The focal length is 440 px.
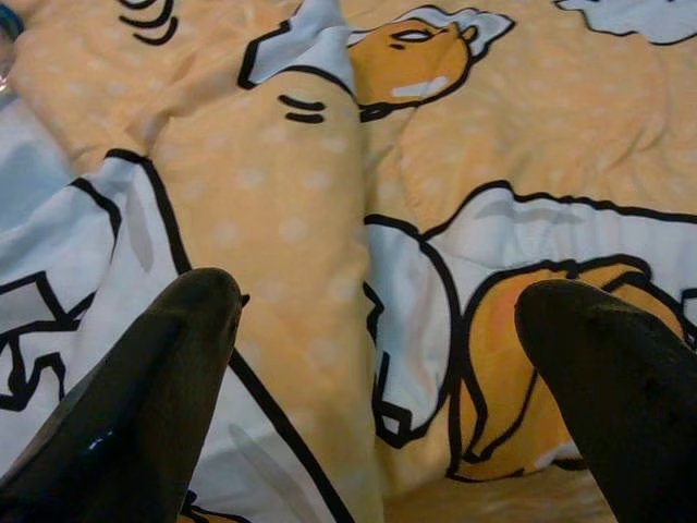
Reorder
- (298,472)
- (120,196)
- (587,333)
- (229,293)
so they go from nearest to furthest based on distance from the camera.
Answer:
1. (587,333)
2. (229,293)
3. (298,472)
4. (120,196)

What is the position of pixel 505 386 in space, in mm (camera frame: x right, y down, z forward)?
(75, 59, 209)

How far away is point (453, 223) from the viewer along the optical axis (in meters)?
0.244

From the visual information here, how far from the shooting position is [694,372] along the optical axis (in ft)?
0.206

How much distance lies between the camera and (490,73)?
0.332 meters

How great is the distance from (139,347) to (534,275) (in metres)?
0.205

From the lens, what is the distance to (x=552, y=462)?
225 millimetres

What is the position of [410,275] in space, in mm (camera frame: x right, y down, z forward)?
(33, 7, 231)

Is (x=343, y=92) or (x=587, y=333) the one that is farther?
(x=343, y=92)

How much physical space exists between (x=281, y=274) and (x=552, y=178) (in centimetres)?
18.3

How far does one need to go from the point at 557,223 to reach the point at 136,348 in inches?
9.21

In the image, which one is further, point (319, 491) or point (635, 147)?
point (635, 147)

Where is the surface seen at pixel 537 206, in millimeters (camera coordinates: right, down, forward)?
(108, -31, 250)

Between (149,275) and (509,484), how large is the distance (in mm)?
212

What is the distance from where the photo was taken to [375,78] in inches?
12.36

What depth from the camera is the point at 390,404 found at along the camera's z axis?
0.660 feet

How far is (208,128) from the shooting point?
213 mm

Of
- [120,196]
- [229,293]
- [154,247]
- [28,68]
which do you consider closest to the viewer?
[229,293]

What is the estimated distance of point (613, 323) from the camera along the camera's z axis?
74 mm

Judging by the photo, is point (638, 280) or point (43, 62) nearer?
point (638, 280)

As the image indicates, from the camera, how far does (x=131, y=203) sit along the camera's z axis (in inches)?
8.36

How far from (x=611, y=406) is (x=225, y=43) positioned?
0.297m
